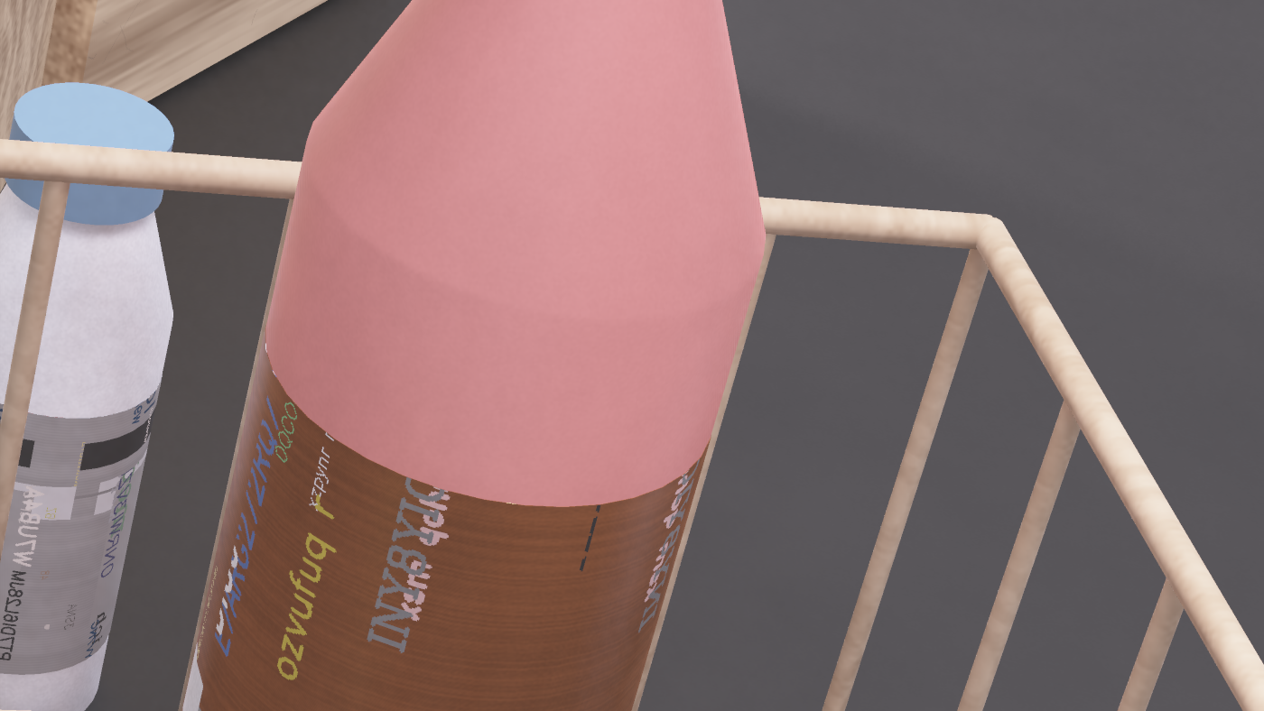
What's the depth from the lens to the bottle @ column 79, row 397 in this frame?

Roughly 76.3 cm from the viewpoint.

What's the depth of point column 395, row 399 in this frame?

Roughly 63.5 cm from the viewpoint.

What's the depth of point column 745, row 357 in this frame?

Roughly 99.2 cm from the viewpoint.

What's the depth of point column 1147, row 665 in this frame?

Roughly 70.0 cm from the viewpoint.

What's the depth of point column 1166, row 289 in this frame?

Roughly 107.2 cm from the viewpoint.

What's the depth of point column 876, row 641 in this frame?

Roughly 90.2 cm from the viewpoint.

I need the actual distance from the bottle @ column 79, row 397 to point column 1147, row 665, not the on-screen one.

Looks like 20.8 cm.

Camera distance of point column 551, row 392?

63.0 cm.

